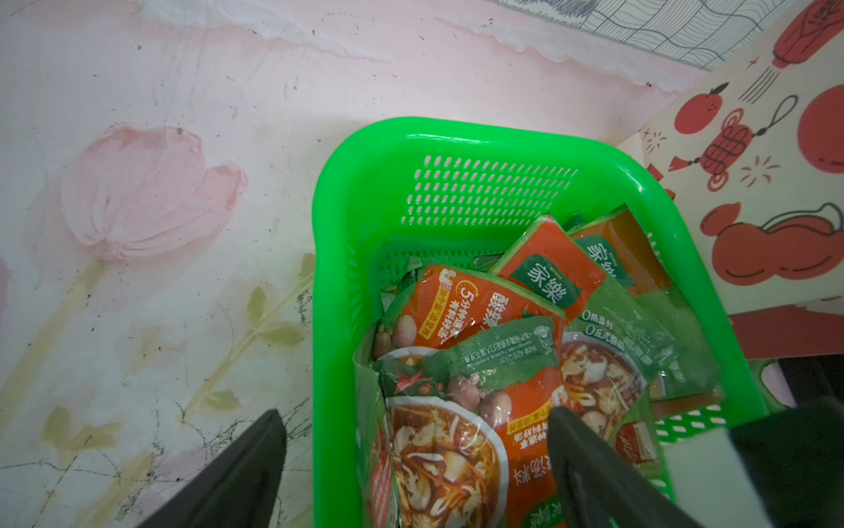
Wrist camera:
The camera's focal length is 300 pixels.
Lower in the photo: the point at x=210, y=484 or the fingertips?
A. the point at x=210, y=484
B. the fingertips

A.

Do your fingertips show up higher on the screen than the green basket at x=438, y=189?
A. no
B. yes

A.

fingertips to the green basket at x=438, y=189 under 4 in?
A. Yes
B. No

B.

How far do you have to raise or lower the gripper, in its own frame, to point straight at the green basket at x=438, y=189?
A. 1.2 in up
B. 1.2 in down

A.

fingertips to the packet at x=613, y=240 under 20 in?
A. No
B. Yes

B.

